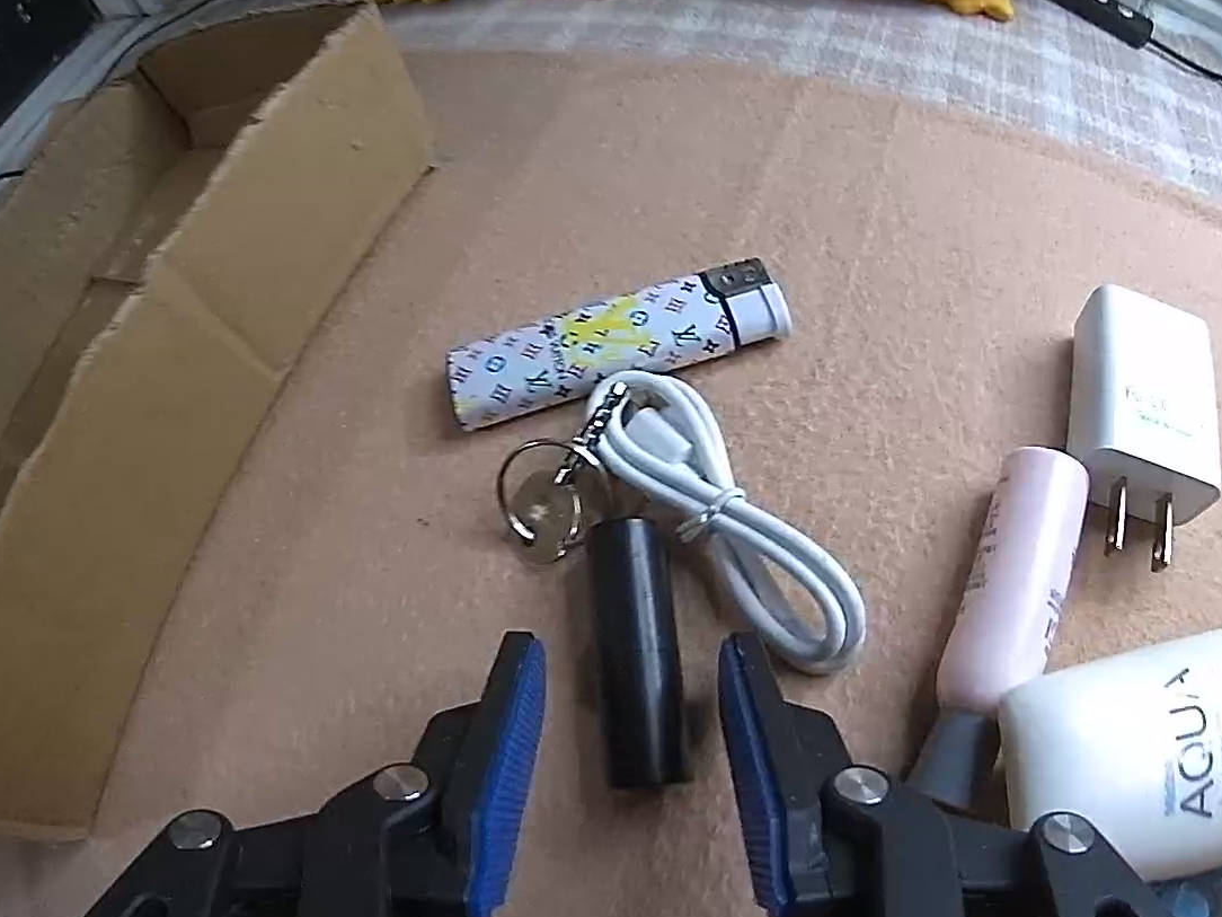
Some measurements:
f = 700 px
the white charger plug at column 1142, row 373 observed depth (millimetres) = 120
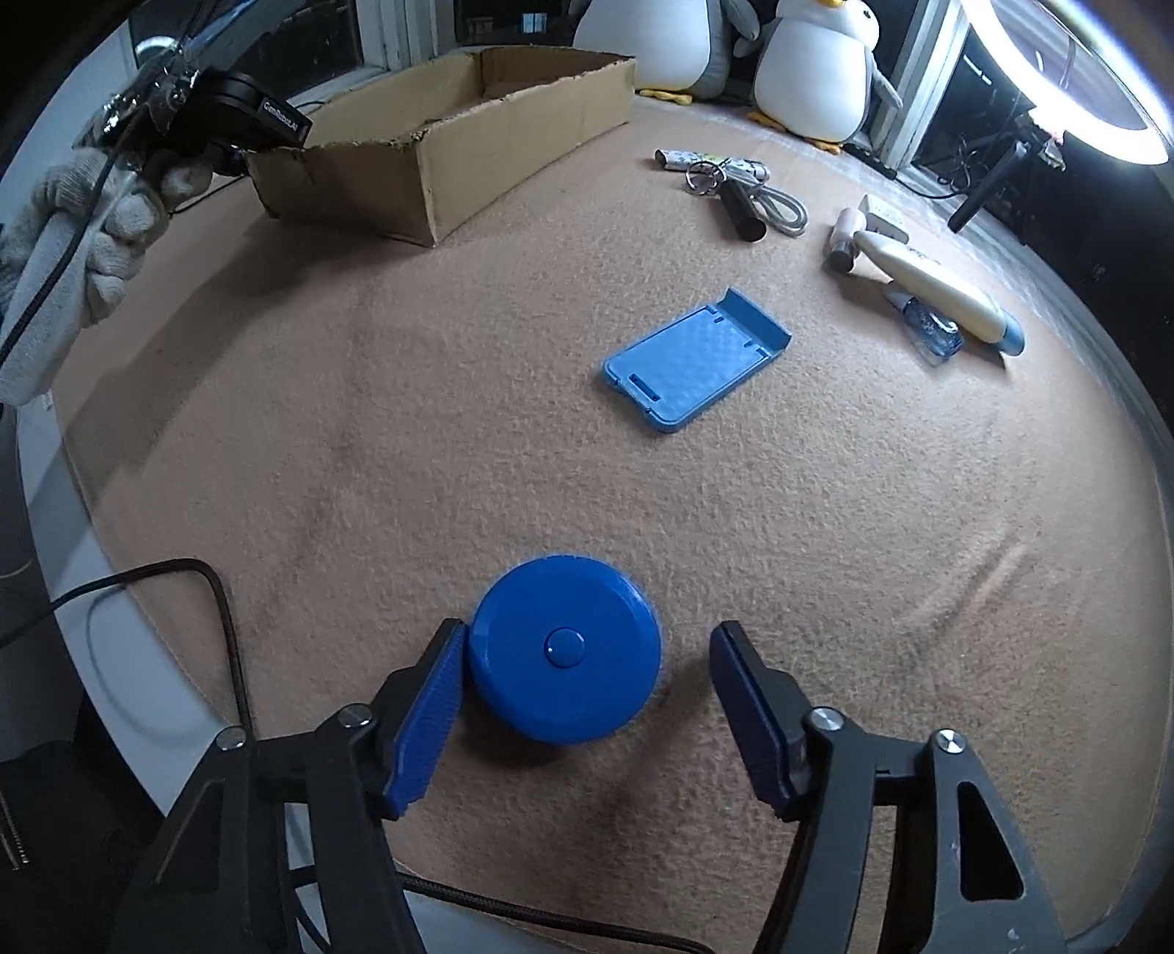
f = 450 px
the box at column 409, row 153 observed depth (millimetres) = 135
